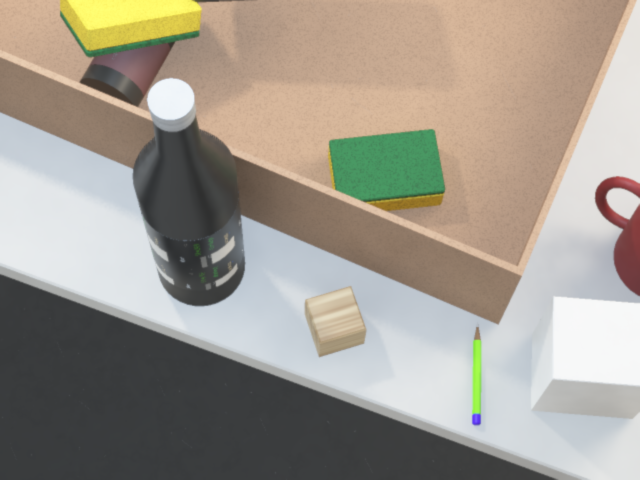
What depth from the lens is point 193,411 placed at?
179.9 centimetres

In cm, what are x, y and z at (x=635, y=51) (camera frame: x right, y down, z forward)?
(29.5, -17.6, 119.3)

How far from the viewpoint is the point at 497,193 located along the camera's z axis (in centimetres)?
113.2

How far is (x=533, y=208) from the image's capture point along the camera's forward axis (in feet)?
3.699

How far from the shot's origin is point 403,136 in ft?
3.661

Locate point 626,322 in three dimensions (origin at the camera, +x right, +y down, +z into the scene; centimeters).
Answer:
(23.8, 6.4, 99.1)

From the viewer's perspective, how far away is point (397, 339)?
108.3 cm

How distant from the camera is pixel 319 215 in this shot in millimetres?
1046

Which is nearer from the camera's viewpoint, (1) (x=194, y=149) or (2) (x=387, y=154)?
(1) (x=194, y=149)

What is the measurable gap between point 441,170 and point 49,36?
38.6 centimetres

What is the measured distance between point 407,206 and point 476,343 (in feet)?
0.445

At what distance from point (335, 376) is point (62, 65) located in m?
0.385

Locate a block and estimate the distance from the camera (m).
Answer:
(335, 321), 1.045 m

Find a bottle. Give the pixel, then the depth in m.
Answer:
(189, 201), 0.904 m

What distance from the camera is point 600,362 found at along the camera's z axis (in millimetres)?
978

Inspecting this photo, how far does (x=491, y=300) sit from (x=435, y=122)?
7.64 inches

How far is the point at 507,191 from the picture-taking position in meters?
1.133

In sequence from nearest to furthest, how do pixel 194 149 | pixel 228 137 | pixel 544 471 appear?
pixel 194 149
pixel 544 471
pixel 228 137
